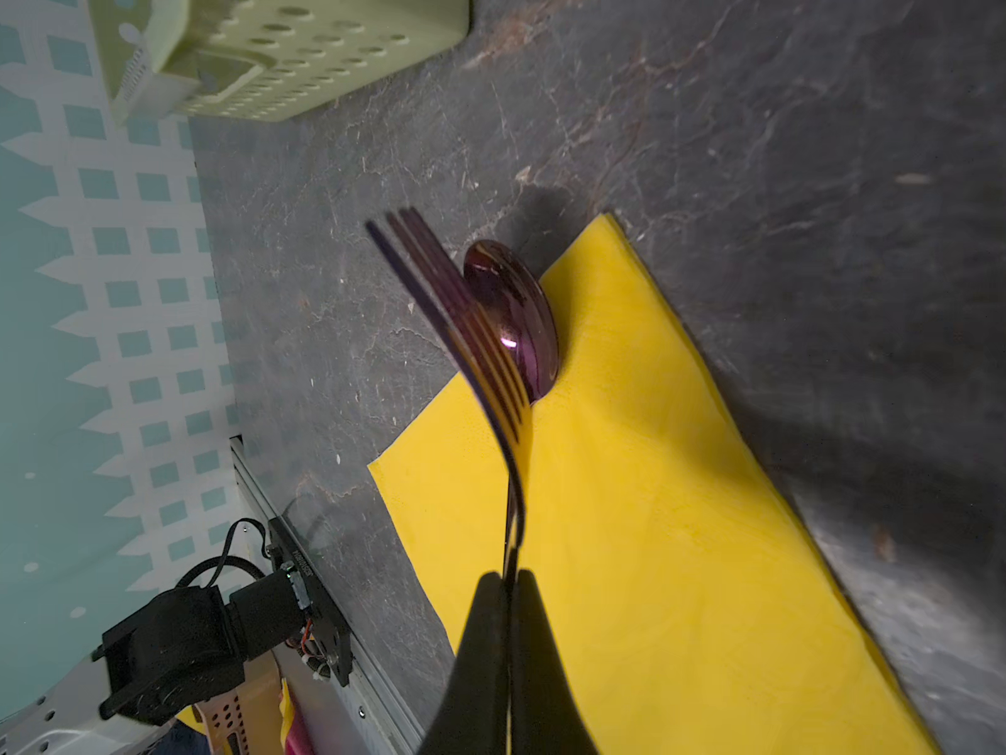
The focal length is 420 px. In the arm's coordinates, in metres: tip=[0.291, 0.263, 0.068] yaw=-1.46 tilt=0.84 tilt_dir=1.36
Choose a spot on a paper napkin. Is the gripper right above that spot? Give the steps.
Paper napkin: at (669, 523)
Going straight down, the gripper lands at: (631, 506)
Error right in the image ≈ 0.012 m
Error up in the image ≈ 0.000 m
Image right, in the arm's axes = (cos(yaw), sin(yaw)) = (cos(-1.46), sin(-1.46)) = (0.111, -0.994)
Image up, in the arm's axes = (-sin(yaw), cos(yaw)) = (0.994, 0.111)
Move = error right * image right + error up * image up = 0.012 * (0.111, -0.994) + 0.000 * (0.994, 0.111) = (0.001, -0.012) m
Goal = tip + move = (0.291, 0.263) + (0.001, -0.012) = (0.292, 0.251) m
Distance to move = sqrt(0.001^2 + (-0.012)^2) = 0.012 m
Lined up (within 0.02 m)? 0.012 < 0.02, so yes
